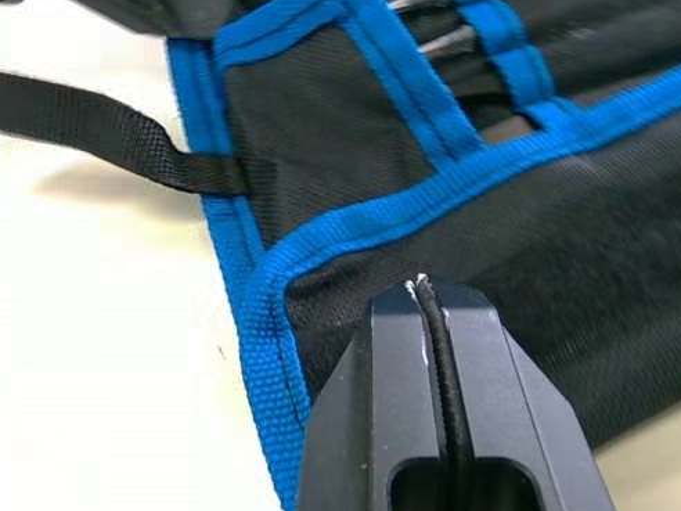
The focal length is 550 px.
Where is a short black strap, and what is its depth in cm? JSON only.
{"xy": [38, 110], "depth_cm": 14.4}
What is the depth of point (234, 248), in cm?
12.5
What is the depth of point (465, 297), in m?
0.081
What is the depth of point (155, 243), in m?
0.137
